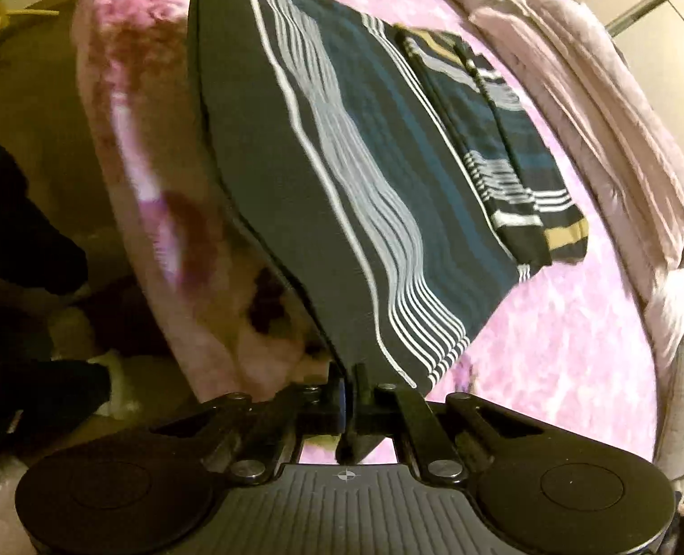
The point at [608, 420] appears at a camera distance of 412 millimeters.
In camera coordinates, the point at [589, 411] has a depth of 391 millimeters.
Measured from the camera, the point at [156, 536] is 34 millimeters away.
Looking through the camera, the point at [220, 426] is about 70 millimeters away.
